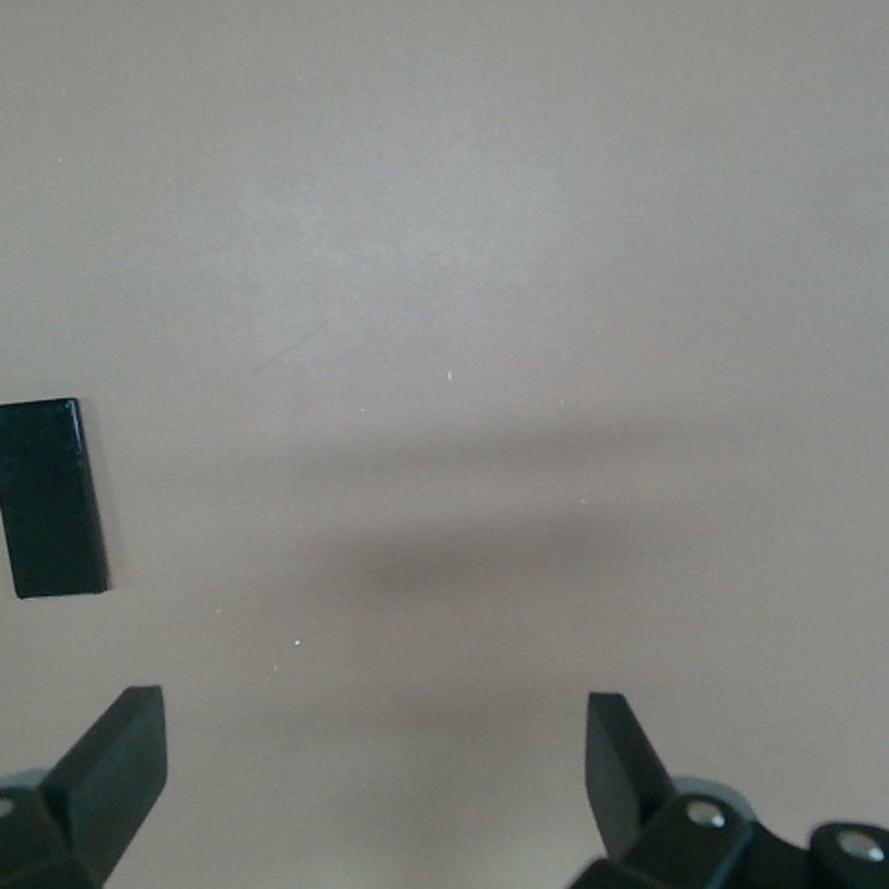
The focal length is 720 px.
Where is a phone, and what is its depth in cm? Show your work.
Position in the image: (47, 497)
Opposite edges: (29, 403), (64, 594)
Size in pixels = √((64 - 29)² + (594 - 403)²) = 194 px
Real size ≈ 15.5 cm
Depth = focal length · real size / size in pixels = 720 · 15.5 / 194 = 57.5 cm
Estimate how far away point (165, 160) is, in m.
0.529
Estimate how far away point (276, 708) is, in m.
0.595
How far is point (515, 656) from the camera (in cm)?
58.8
